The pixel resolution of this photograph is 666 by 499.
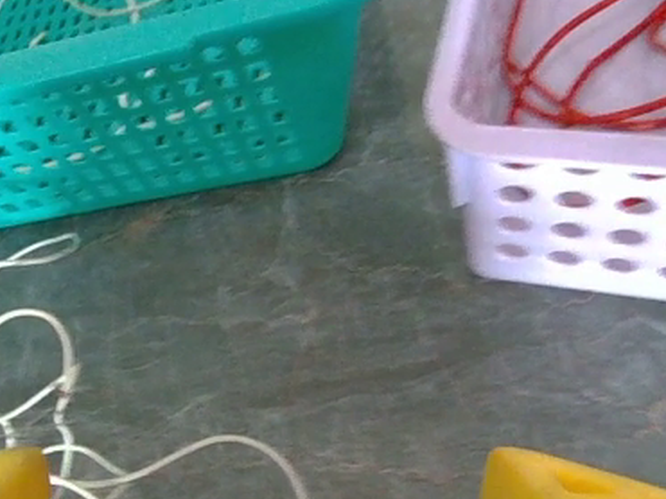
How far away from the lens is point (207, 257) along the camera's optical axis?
0.872ft

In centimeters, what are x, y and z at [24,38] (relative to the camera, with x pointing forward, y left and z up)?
(36.3, 16.8, 11.5)

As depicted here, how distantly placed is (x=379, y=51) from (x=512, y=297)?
0.440ft

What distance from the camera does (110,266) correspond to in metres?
0.271

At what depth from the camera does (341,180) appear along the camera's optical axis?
276 mm

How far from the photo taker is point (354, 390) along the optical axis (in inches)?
8.95

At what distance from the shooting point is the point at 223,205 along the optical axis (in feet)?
0.916

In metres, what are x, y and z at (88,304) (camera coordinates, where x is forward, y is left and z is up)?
(0.263, 0.094, -0.021)

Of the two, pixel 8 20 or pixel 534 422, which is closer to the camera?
pixel 534 422

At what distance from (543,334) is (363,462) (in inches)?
2.72

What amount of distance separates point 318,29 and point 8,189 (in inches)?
5.42

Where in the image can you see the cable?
[67,390]

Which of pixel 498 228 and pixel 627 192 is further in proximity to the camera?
pixel 498 228

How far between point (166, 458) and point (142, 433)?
1.3cm

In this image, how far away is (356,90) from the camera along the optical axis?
0.990ft

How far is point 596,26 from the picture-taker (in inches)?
11.48

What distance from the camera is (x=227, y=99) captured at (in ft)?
0.728
